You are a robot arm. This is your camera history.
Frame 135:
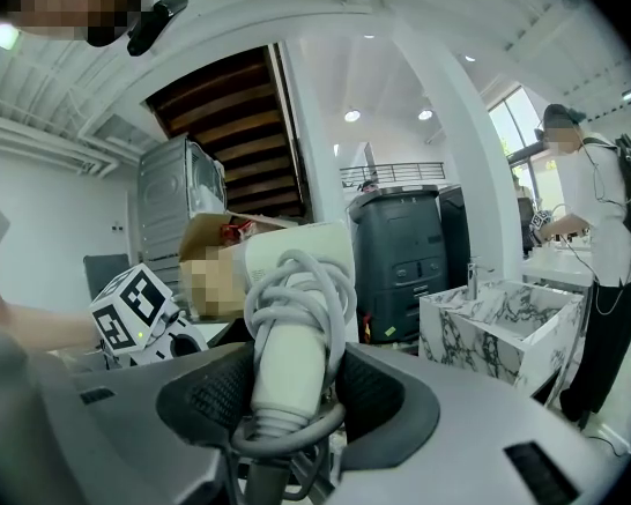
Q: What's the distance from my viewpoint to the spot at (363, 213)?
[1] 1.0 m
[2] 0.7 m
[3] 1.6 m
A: 1
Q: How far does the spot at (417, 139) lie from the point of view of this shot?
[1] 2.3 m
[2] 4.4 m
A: 2
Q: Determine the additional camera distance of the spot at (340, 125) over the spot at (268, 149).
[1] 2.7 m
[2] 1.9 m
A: 1
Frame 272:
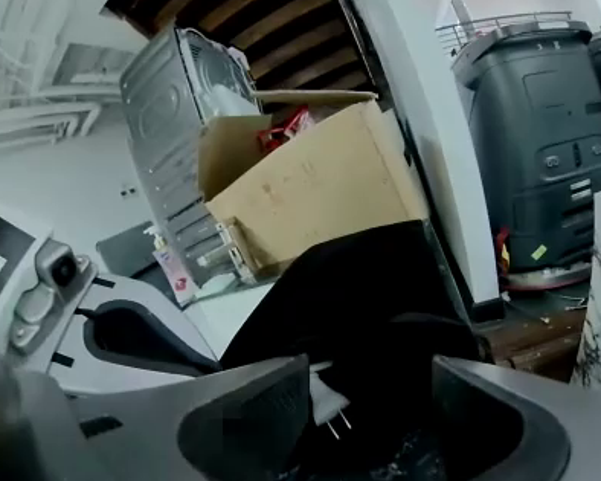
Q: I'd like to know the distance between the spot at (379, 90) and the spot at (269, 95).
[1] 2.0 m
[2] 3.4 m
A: 1
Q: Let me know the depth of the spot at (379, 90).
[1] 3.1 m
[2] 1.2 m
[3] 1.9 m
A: 3
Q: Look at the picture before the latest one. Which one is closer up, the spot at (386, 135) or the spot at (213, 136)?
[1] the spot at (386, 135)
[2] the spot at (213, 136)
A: 2
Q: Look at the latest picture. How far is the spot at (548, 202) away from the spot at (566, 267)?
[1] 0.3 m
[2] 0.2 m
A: 1
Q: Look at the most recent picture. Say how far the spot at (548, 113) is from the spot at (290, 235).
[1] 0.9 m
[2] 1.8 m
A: 1
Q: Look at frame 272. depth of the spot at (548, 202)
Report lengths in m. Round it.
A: 0.5 m
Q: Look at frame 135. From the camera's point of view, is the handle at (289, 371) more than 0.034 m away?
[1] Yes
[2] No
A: 1
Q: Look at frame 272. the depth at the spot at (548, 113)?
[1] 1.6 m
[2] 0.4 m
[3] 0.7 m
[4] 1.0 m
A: 2
